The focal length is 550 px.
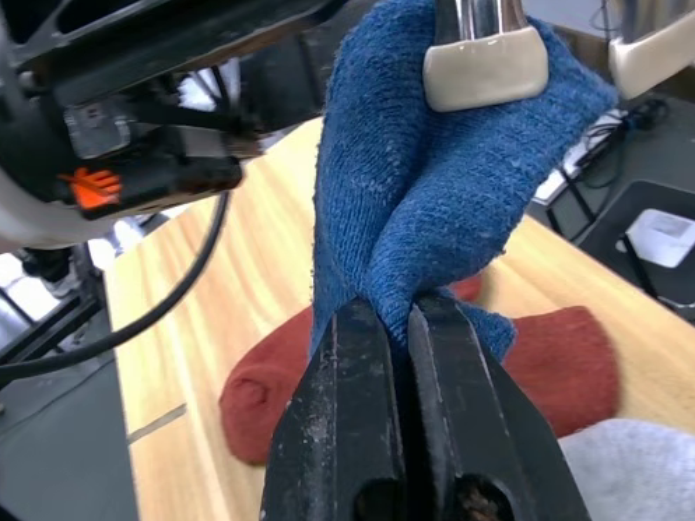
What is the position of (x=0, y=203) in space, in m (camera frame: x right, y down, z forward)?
(-0.083, -0.014, 0.129)

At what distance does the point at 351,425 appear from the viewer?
63 millimetres

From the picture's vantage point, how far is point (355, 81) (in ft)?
0.313

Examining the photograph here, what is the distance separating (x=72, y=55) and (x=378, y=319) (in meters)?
0.068

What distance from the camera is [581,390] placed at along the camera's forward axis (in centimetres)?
24.9

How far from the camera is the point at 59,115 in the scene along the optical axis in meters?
0.112

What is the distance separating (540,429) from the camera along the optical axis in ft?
0.213

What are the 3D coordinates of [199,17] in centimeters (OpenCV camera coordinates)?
(-2.4, -3.9, 8.7)

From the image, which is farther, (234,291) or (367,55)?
(234,291)

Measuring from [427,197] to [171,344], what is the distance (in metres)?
0.355

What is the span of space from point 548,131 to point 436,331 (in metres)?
0.042

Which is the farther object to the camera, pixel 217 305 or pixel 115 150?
pixel 217 305

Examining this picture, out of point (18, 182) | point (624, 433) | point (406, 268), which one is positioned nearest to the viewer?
point (406, 268)

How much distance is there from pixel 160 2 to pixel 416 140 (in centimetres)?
4.6

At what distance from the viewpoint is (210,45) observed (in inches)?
3.52

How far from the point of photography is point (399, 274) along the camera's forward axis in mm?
90

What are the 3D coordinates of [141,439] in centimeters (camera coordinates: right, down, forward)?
(-13.4, 11.7, 35.6)

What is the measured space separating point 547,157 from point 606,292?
21.6 centimetres

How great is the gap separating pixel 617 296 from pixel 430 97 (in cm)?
22.3

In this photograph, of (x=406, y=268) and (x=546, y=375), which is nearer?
(x=406, y=268)

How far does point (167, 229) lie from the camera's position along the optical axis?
1.704 ft

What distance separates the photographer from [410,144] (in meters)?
0.095

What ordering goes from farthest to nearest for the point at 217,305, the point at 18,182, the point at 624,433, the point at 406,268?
the point at 217,305, the point at 624,433, the point at 18,182, the point at 406,268
